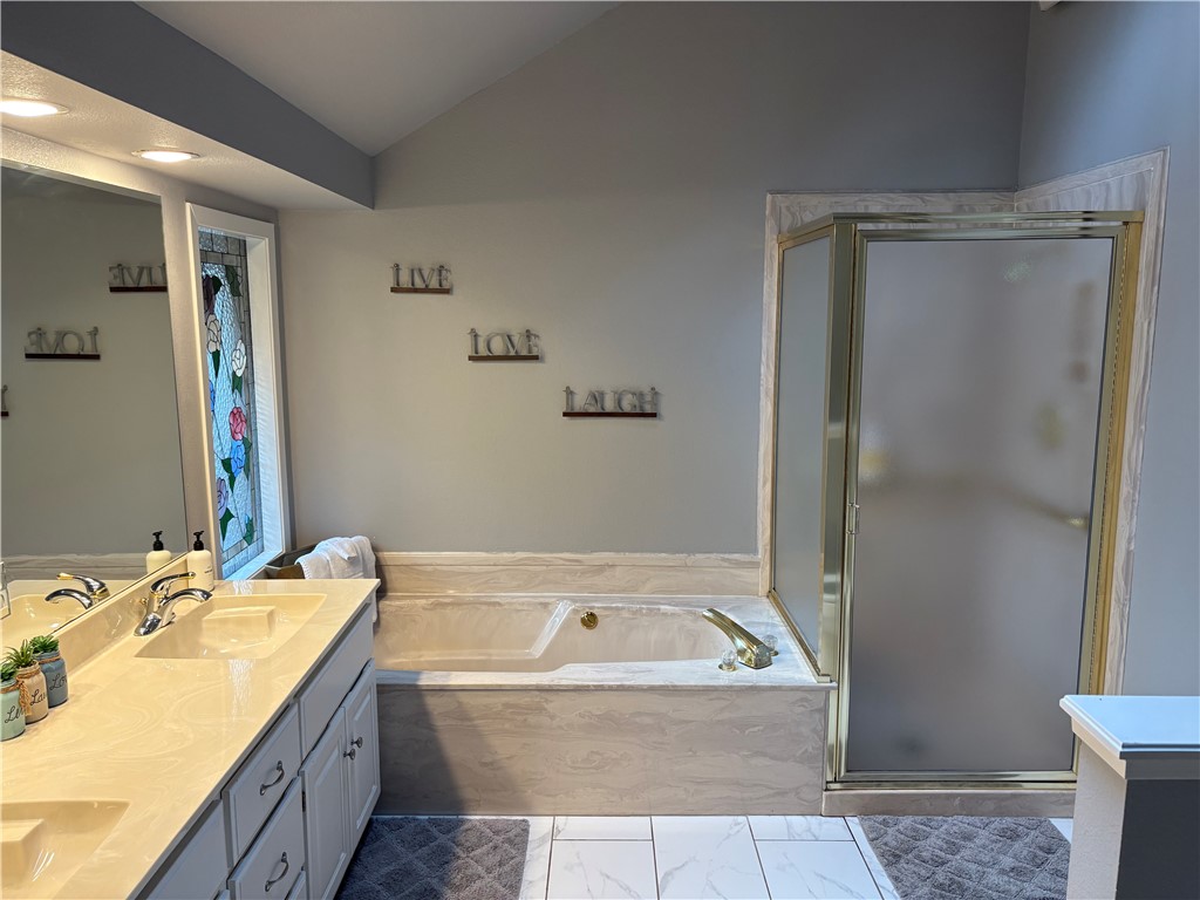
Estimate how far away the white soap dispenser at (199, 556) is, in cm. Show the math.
Edge pixels: (197, 530), (204, 589)
Physical size: about 17.5 cm
Size in pixels = sqrt((204 - 197)^2 + (589 - 530)^2) = 59 px
Focal length: about 900 px
Depth = focal length * physical size / size in pixels = 900 * 17.5 / 59 = 266.9 cm
